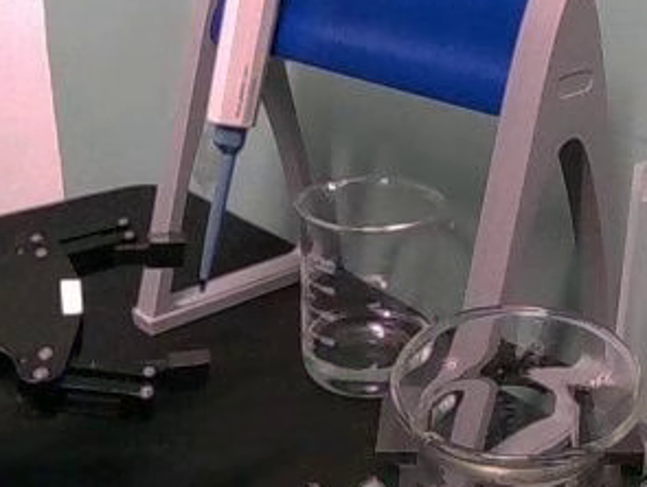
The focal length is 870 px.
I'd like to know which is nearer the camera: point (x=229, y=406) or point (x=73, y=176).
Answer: point (x=229, y=406)
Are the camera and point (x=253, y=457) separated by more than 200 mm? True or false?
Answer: true
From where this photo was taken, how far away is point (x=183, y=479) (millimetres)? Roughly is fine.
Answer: approx. 489 mm
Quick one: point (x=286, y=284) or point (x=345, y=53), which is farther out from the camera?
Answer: point (x=286, y=284)
